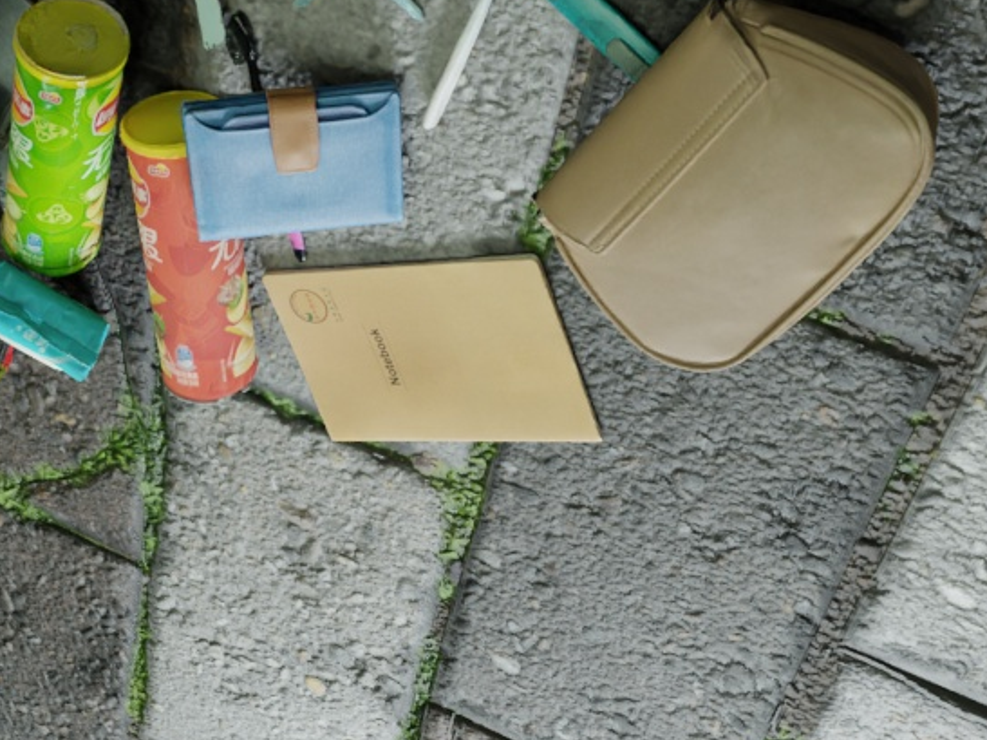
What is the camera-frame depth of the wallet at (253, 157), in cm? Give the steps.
Edges: (190, 171), (402, 152)
True span across the line of sight: about 13.1 cm
Apparent span = sqrt((402 - 190)^2 + (171 - 152)^2) = 213 px
Focal length: about 1660 px
Depth = focal length * true span / apparent span = 1660 * 13.1 / 213 = 102.1 cm
